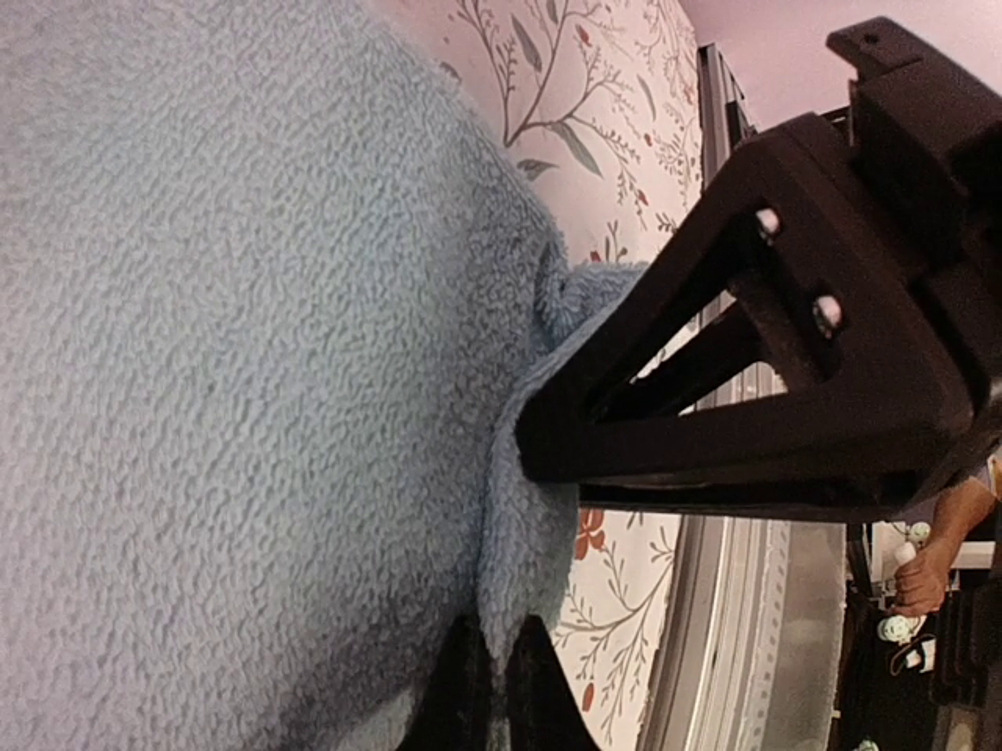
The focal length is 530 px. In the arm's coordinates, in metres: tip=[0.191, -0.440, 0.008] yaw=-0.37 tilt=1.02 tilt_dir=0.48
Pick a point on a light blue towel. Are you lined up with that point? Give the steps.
Light blue towel: pixel (290, 296)
Spot straight below the gripper: (497, 637)
Offset right in the picture ~ -0.046 m
Offset up in the picture ~ 0.055 m
Picture right, in the arm's axes = (cos(yaw), sin(yaw)) = (cos(-0.37), sin(-0.37)) = (0.932, -0.362)
Picture up, in the arm's axes = (-sin(yaw), cos(yaw)) = (0.362, 0.932)
Move = offset right * picture right + offset up * picture up = -0.046 * (0.932, -0.362) + 0.055 * (0.362, 0.932) = (-0.023, 0.068) m
New position = tip + move = (0.191, -0.440) + (-0.023, 0.068) = (0.168, -0.372) m
Length of the move = sqrt((-0.023)**2 + 0.068**2) = 0.072 m
Lined up (within 0.02 m)? 0.072 >= 0.02, so no
